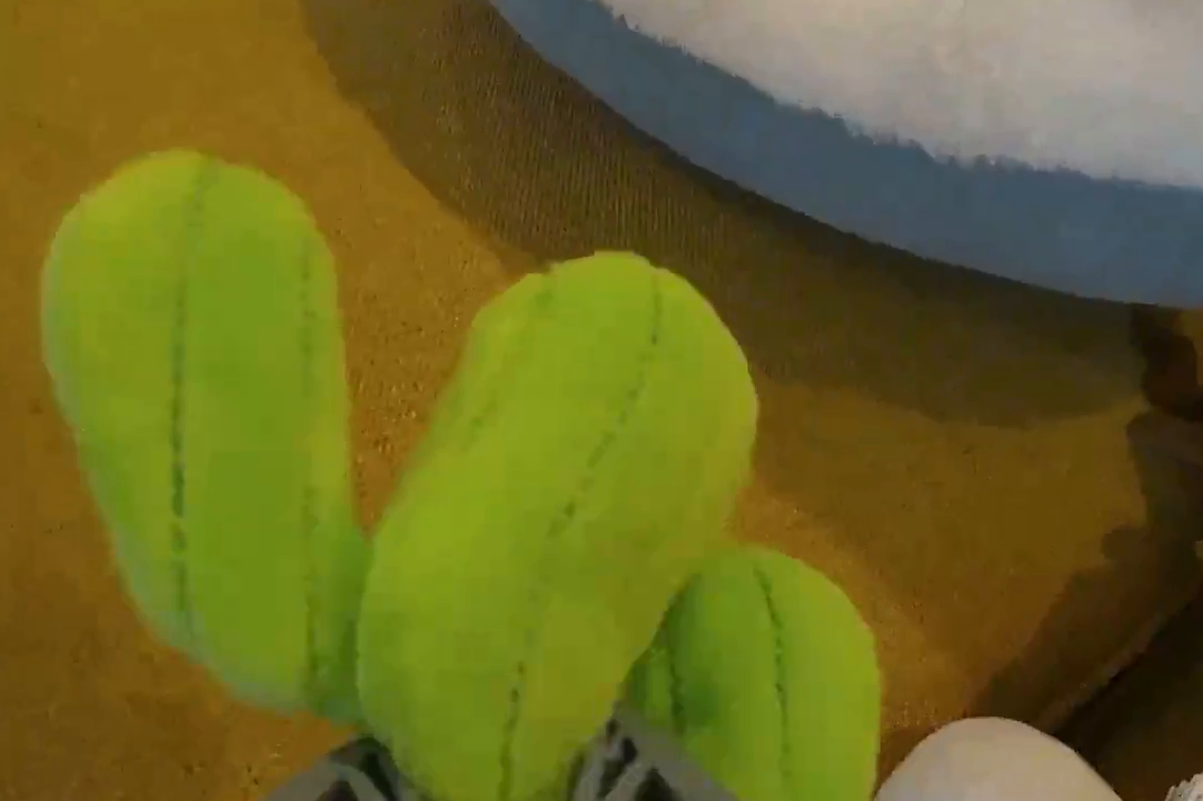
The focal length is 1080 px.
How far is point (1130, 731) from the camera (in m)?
0.300
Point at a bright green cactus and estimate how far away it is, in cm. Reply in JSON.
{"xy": [552, 569], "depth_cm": 9.9}
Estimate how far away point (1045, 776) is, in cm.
24.5
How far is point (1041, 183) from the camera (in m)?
0.253
